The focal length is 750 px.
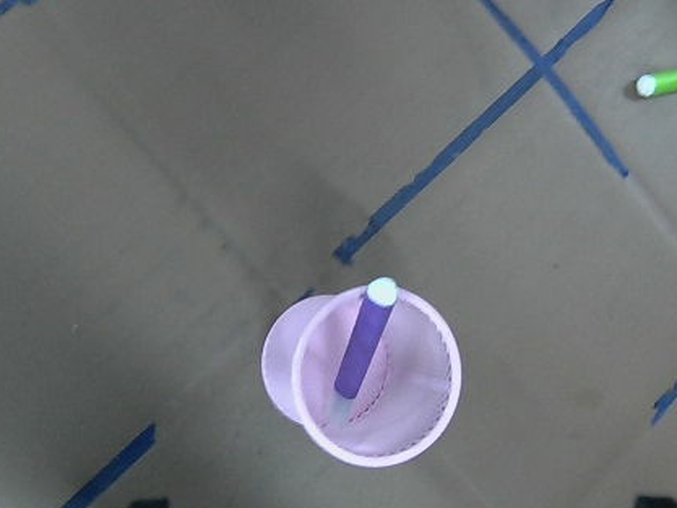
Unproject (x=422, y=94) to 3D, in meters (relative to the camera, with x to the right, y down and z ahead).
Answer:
(0.057, -0.108, 0.505)

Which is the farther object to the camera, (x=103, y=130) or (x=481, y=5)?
(x=481, y=5)

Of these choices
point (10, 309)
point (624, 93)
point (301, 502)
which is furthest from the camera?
point (624, 93)

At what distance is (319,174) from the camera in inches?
18.92

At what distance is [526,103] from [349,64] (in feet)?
0.434

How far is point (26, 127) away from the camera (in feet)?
1.420

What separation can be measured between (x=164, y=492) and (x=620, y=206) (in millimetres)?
366

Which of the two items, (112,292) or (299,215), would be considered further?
(299,215)

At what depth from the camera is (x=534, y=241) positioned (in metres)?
0.521

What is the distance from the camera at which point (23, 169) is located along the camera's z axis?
431mm

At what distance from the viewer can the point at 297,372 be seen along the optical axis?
0.369m

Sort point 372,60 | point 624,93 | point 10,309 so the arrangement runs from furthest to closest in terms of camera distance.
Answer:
point 624,93 → point 372,60 → point 10,309

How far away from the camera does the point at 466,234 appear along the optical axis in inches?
19.97

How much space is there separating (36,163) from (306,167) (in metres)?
0.160

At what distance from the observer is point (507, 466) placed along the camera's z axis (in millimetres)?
504

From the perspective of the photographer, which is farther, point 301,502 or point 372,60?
point 372,60

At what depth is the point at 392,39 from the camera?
50.2 centimetres

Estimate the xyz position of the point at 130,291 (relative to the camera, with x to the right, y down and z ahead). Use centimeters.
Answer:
(-12.2, 2.2, 44.3)

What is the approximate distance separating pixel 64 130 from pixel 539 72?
0.324 metres

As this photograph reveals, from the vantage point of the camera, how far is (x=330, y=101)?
19.13 inches

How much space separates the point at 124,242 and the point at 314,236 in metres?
0.116

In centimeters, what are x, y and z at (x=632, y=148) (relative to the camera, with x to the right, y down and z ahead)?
(21.7, -7.8, 55.0)

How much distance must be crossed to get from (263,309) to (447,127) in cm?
17.6
